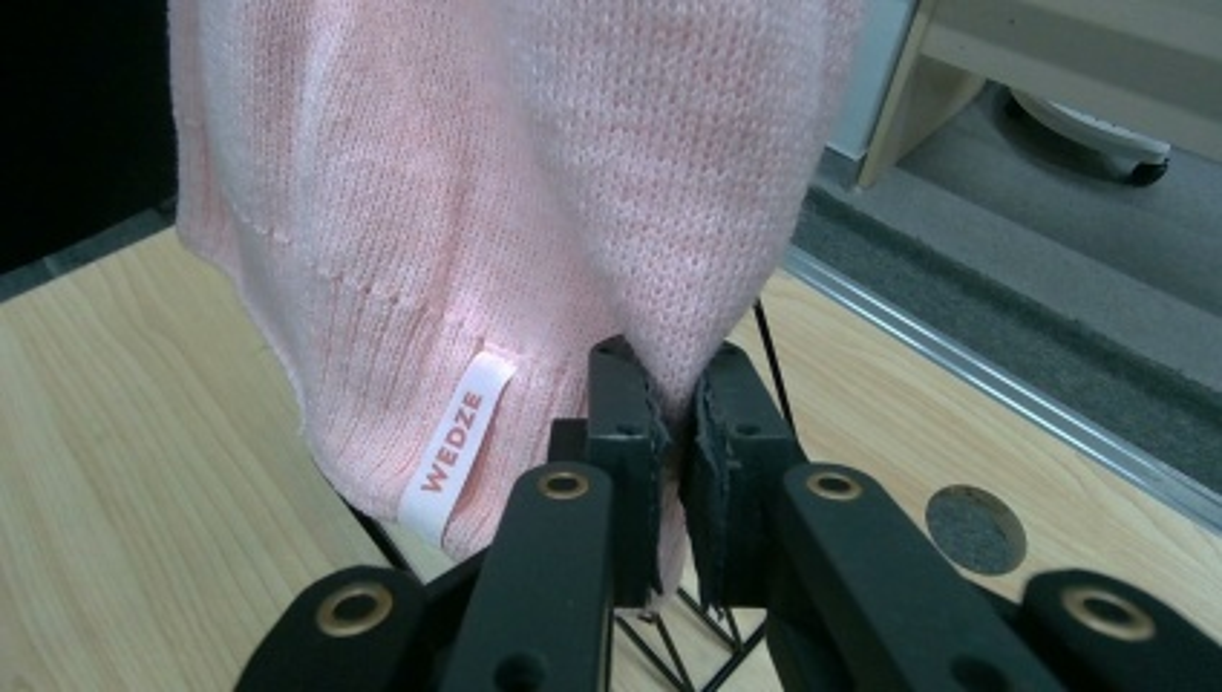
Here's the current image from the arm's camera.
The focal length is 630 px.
<question>Planning a pinch grasp on the white WEDZE label: how wide is it? Answer in millimetres.</question>
<answer>10</answer>
<question>Which is nearer to the camera, would you say: the pink knit hat or the white WEDZE label?</question>
<answer>pink knit hat</answer>
